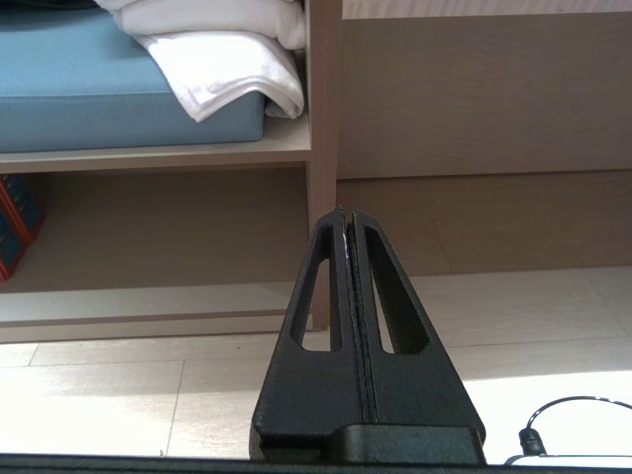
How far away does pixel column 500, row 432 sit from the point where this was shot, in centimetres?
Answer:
Somewhere near 73.5 centimetres.
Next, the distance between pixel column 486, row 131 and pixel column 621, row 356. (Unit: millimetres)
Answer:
The distance is about 642 millimetres.
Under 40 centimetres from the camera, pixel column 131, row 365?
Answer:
No.
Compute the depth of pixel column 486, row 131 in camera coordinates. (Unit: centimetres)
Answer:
Maybe 118.4 centimetres.
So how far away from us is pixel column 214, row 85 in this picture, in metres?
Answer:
Pixel column 214, row 85 sits about 0.555 metres away.
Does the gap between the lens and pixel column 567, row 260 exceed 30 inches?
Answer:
Yes.
